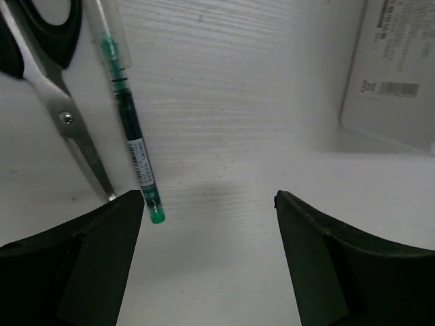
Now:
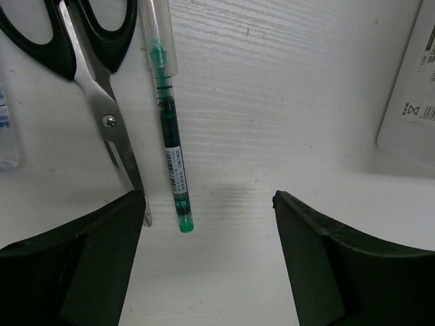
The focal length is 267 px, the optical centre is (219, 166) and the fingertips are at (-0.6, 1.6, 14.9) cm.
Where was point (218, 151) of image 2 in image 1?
[182, 141]
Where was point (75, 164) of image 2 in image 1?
[36, 163]
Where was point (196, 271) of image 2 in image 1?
[173, 261]
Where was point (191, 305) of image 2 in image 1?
[172, 295]
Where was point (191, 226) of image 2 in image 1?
[162, 217]
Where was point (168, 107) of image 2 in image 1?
[125, 100]
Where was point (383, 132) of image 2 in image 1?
[346, 110]
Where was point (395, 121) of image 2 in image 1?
[356, 98]
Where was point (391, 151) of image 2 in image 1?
[356, 129]
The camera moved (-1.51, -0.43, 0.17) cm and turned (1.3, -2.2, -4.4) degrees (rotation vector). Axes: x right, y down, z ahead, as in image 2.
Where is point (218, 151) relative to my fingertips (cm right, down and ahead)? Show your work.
Match in image 1: (182, 141)
Lens distortion: small
Without the rotation = (182, 141) rotated by (-1.3, 2.2, 4.4) degrees = (194, 145)
Disparity in x = 194 - 218 = -24 px
Pixels from centre = 194 - 219 = -25 px
Depth = (focal length * move right - pixels from centre * move ahead) / disparity = (267 * (-1.51) - (-25) * 0.17) / (-24) = (-403.17 - (-4.25)) / (-24) = -398.92 / (-24) = 16.6 cm
Right of the camera = (x - centre x) * depth / focal length = (218 - 219) * 16.6 / 267 = -0.1 cm
Down from the camera = (y - centre y) * depth / focal length = (151 - 166) * 16.6 / 267 = -0.9 cm
Offset = (right, down, depth) - fingertips = (-0.1, -0.9, 16.6) - (-0.6, 1.6, 14.9) = (0.5, -2.5, 1.7) cm
Between the fingers? no
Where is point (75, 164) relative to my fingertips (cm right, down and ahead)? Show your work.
Match in image 1: (36, 163)
Lens distortion: small
Without the rotation = (36, 163) rotated by (-1.3, 2.2, 4.4) degrees = (51, 156)
Disparity in x = 51 - 75 = -24 px
Pixels from centre = 51 - 219 = -168 px
Depth = (focal length * move right - pixels from centre * move ahead) / disparity = (267 * (-1.51) - (-168) * 0.17) / (-24) = (-403.17 - (-28.56)) / (-24) = -374.61 / (-24) = 15.6 cm
Right of the camera = (x - centre x) * depth / focal length = (75 - 219) * 15.6 / 267 = -8.4 cm
Down from the camera = (y - centre y) * depth / focal length = (164 - 166) * 15.6 / 267 = -0.1 cm
Offset = (right, down, depth) - fingertips = (-8.4, -0.1, 15.6) - (-0.6, 1.6, 14.9) = (-7.8, -1.7, 0.7) cm
Between the fingers? no
